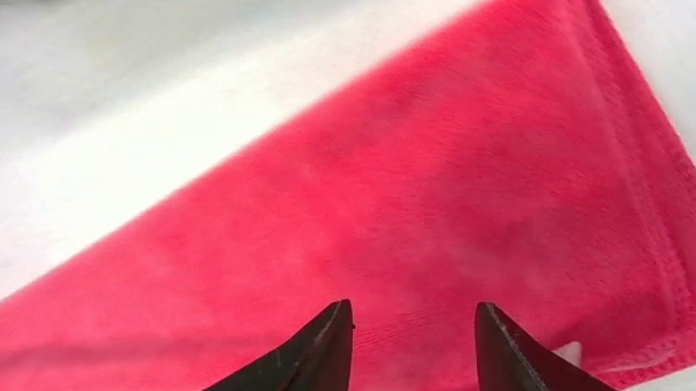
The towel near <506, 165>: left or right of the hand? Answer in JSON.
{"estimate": "right"}
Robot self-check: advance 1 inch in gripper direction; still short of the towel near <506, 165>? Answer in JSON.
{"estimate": true}
